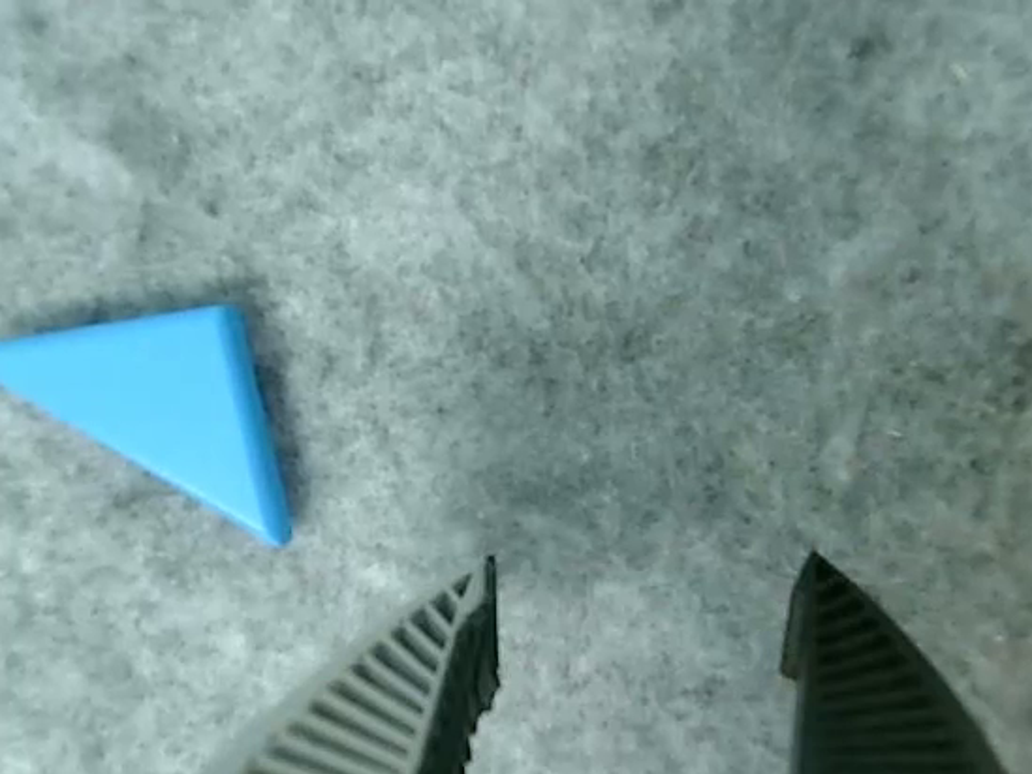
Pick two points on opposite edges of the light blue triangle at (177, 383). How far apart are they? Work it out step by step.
Physical size ≈ 2.4 cm
Endpoints: (132, 461), (224, 305)
Apparent size = sqrt((224 - 132)^2 + (461 - 305)^2) = 181 px
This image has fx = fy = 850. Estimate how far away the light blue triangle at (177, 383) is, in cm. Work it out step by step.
Distance = focal length * physical size / apparent size = 850 * 2.4 / 181 = 11.3 cm
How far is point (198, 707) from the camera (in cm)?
12.8
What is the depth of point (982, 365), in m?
0.119
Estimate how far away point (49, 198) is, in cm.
11.2
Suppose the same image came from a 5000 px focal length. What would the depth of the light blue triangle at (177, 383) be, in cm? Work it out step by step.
Distance = focal length * physical size / apparent size = 5000 * 2.4 / 181 = 66.3 cm
